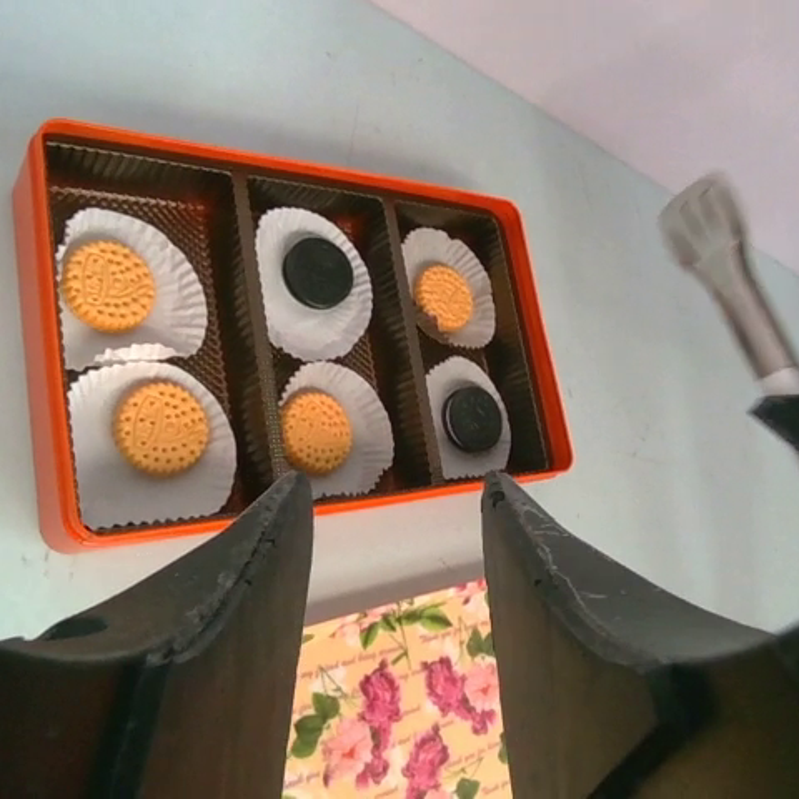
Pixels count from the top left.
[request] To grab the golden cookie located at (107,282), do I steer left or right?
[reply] left
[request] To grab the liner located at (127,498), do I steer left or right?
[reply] left
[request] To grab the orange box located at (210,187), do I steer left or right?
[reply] left
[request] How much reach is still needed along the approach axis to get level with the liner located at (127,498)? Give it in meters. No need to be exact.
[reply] 0.11
